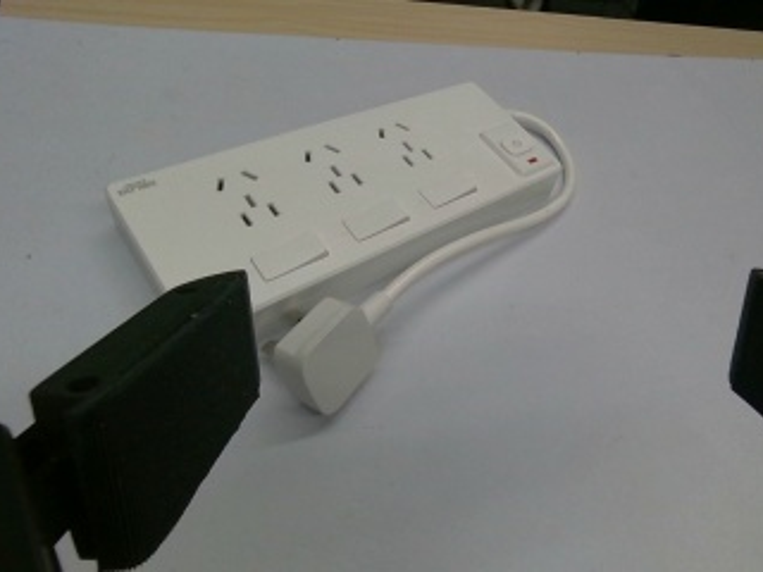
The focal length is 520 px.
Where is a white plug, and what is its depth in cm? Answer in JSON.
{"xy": [325, 356], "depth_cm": 19.1}
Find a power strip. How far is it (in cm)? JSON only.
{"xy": [318, 208], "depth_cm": 23.7}
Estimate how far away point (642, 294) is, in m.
0.287
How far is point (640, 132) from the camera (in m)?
0.379
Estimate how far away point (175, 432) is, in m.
0.070
